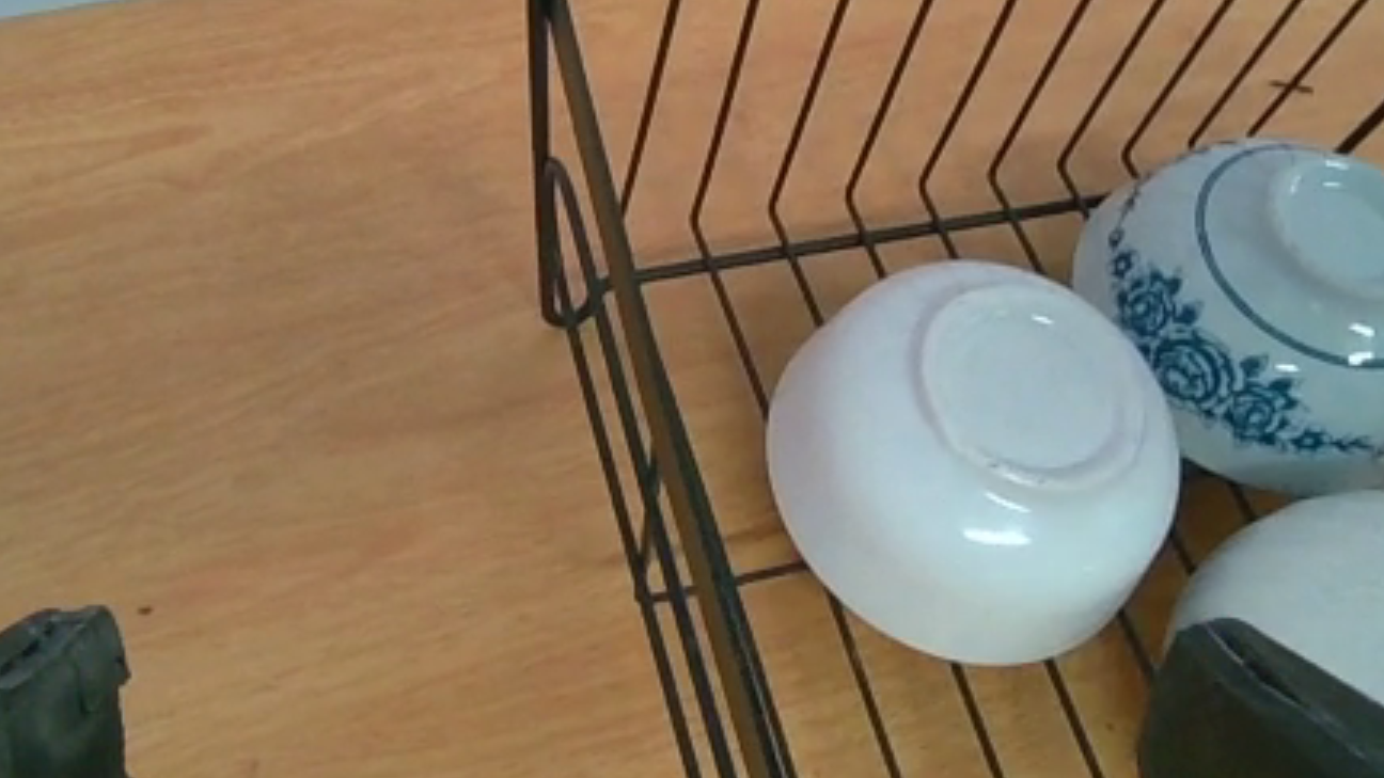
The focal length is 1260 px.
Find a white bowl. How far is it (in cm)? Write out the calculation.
Pixel: (997, 456)
Edges: (815, 330), (1133, 594)
Size in the image = √((1133 - 815)² + (594 - 330)²) = 413 px
Physical size ≈ 10.4 cm
Distance from the camera = focal length · physical size / size in the image = 1260 · 10.4 / 413 = 31.7 cm
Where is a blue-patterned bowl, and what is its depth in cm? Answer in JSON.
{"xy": [1279, 302], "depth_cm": 34.3}
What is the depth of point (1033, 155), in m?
0.459
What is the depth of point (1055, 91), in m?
0.479
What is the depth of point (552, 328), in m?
0.395
